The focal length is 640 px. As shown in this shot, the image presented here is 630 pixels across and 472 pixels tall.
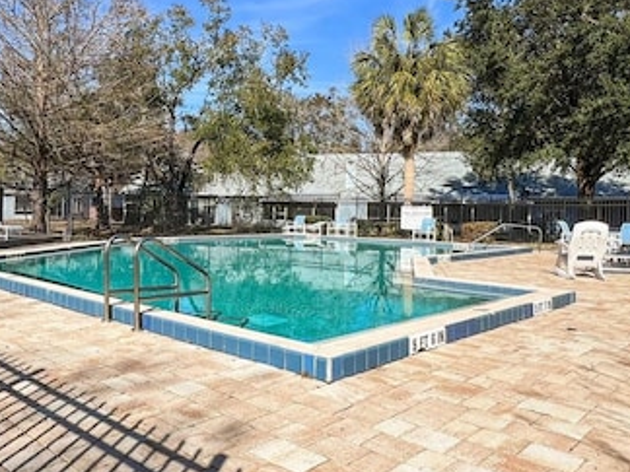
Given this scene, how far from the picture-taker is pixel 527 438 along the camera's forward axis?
4.12 m

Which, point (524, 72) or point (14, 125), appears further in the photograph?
point (524, 72)

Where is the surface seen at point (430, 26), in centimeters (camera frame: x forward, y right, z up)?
(2193, 366, 696)

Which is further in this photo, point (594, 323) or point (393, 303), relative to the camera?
point (393, 303)

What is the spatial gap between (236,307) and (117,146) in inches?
363

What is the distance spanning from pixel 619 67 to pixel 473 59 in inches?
174

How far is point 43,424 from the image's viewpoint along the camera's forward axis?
146 inches

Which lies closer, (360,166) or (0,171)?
(0,171)

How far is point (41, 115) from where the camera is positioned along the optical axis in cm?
1550

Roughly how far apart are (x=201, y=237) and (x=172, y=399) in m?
15.1

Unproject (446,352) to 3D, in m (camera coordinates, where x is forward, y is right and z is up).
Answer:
(6.21, 1.13, -1.04)

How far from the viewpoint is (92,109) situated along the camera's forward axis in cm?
1642

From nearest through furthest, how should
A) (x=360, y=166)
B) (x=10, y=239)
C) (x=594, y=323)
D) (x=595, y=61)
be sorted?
1. (x=594, y=323)
2. (x=10, y=239)
3. (x=595, y=61)
4. (x=360, y=166)

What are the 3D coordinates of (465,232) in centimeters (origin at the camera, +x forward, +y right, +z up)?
(2265, 479, 18)

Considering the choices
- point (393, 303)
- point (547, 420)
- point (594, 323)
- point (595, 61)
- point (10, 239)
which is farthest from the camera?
point (595, 61)

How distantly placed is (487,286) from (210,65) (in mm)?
14451

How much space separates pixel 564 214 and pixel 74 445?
23.7m

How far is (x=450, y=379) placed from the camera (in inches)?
208

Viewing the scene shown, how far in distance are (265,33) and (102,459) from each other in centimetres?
2094

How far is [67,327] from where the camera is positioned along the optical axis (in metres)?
6.31

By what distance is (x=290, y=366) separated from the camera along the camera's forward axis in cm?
521

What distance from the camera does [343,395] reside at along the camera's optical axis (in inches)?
186

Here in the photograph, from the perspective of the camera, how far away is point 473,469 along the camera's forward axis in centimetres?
360
